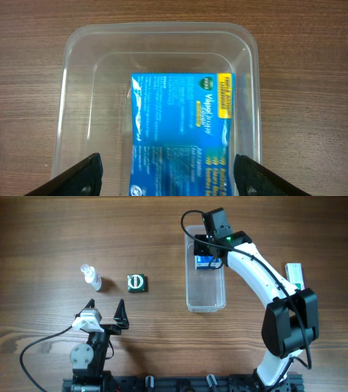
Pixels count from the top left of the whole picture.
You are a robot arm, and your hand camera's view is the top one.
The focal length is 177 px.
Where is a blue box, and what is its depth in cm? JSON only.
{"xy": [182, 136], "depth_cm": 13.2}
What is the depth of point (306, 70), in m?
0.207
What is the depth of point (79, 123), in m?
0.218
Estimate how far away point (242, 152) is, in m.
0.199
